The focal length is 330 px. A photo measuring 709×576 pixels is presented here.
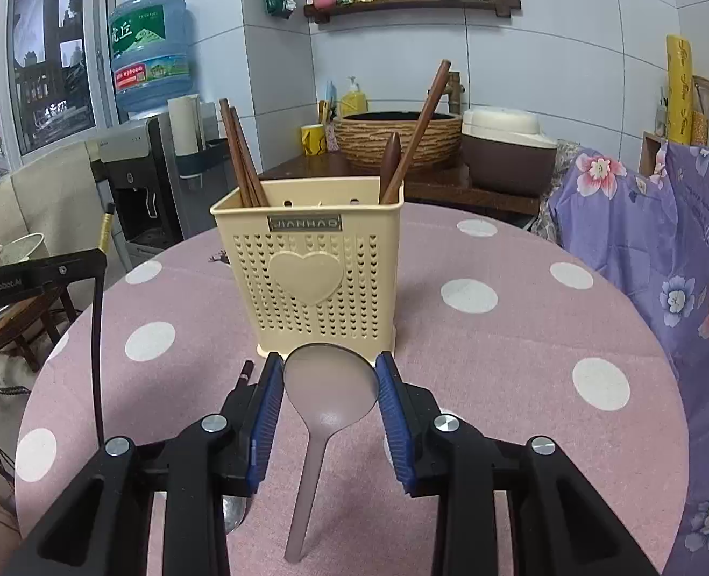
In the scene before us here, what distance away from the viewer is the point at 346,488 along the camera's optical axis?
20.1cm

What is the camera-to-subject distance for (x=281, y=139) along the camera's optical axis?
100.3 cm

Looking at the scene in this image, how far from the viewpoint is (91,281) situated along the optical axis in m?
0.878

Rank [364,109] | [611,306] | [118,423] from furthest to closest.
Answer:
[364,109] → [611,306] → [118,423]

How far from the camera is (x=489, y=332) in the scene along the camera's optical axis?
1.064ft

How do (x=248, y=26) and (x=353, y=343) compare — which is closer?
(x=353, y=343)

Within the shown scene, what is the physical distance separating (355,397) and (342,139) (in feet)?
2.756

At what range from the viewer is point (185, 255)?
19.96 inches

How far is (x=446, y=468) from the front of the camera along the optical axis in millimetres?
66

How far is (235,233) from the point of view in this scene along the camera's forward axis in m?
0.233

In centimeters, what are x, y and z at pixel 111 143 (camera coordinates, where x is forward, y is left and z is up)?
(73.7, 73.8, 44.2)

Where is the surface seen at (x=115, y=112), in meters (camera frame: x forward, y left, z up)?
(0.826, 0.844, 0.626)

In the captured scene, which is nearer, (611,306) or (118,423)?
(118,423)

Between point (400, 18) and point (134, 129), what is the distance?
3.098 feet

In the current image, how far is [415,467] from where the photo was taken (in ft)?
0.222

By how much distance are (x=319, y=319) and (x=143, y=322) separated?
0.256 meters

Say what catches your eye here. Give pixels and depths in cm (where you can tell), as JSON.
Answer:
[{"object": "wooden spoon", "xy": [390, 161], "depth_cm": 24.6}, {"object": "purple floral cover", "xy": [678, 280]}, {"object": "grey spoon", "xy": [332, 386], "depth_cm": 11.9}, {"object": "round counter", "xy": [516, 359], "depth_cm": 29.0}]

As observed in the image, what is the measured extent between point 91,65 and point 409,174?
3.751 feet
